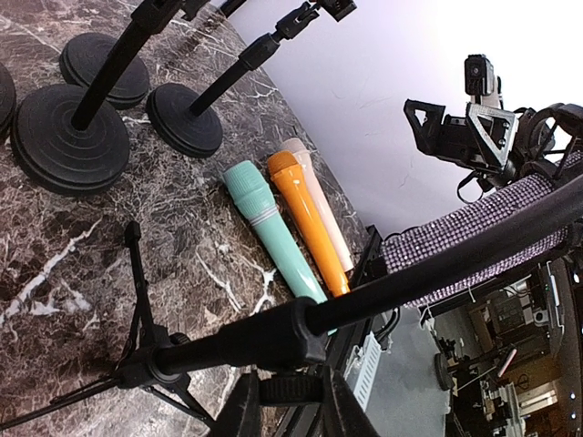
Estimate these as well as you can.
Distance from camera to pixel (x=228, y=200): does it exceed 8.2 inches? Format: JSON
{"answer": true}
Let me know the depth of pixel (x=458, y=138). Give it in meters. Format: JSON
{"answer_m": 0.345}
